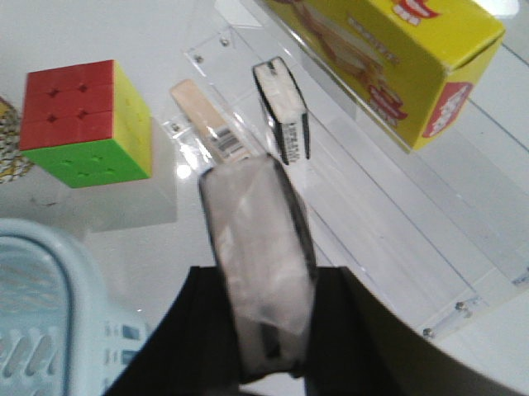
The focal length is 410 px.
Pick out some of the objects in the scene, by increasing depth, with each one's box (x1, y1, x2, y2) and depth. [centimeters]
1. yellow box: [265, 0, 504, 149], 20.4 cm
2. light blue plastic basket: [0, 219, 148, 396], 22.2 cm
3. clear plastic tray: [185, 0, 529, 338], 39.6 cm

